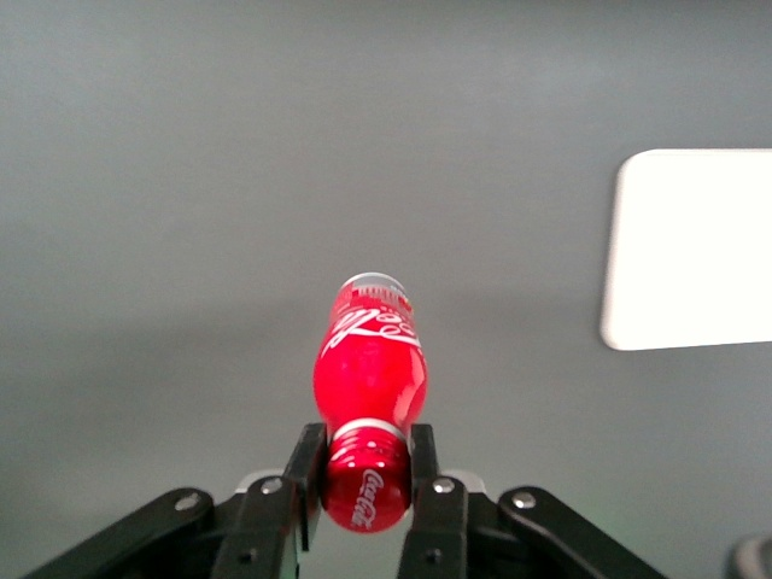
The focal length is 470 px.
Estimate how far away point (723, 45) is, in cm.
53.6
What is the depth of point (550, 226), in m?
0.563
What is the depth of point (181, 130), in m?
0.481
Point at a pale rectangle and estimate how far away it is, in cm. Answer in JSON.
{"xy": [689, 249], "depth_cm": 59.5}
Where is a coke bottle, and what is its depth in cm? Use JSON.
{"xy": [367, 367], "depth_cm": 18.1}
